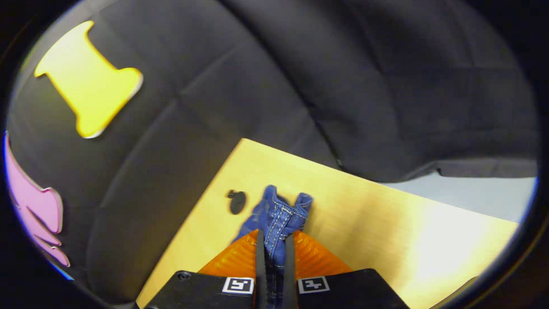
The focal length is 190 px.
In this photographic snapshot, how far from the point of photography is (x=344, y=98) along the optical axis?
496 mm

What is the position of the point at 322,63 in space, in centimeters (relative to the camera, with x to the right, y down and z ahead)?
(13.4, -28.4, 42.6)

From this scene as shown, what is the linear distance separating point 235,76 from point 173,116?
7.50 inches

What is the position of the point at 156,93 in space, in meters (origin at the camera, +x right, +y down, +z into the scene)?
(-0.239, -0.141, 0.289)

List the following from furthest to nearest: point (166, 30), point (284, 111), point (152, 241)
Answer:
1. point (284, 111)
2. point (152, 241)
3. point (166, 30)

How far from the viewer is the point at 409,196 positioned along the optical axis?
19.8 cm

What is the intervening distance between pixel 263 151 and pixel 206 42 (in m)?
0.34

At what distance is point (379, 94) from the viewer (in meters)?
0.43

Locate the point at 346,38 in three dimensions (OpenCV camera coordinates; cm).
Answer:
(18.4, -33.0, 33.9)

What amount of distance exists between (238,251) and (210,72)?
0.40 meters

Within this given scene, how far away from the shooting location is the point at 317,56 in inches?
16.12

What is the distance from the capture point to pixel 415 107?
0.40 metres

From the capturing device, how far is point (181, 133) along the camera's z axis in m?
0.36

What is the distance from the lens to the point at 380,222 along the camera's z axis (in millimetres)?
207

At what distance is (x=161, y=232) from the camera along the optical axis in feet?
1.27

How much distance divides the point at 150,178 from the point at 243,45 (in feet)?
1.43

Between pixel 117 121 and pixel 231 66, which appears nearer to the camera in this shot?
pixel 117 121

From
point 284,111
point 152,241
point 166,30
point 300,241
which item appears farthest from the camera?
point 284,111

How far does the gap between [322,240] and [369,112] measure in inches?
17.83

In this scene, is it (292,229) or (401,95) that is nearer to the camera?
(292,229)

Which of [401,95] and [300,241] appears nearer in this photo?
[300,241]

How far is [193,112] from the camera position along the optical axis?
0.37m

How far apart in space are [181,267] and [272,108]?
0.58 metres
